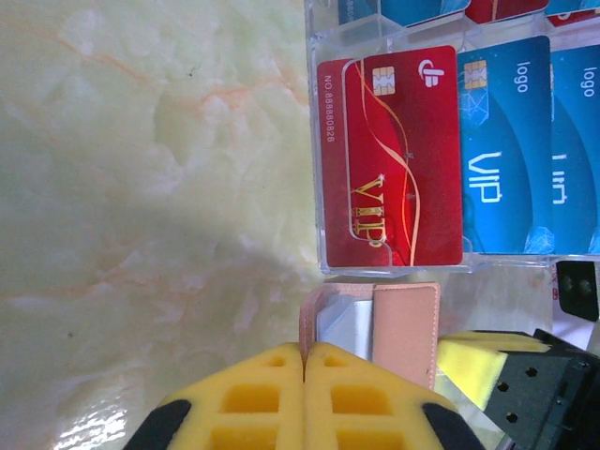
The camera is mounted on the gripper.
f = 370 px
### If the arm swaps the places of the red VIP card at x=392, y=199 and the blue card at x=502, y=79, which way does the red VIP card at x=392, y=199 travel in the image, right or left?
right

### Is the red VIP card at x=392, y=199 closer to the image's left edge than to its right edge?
no

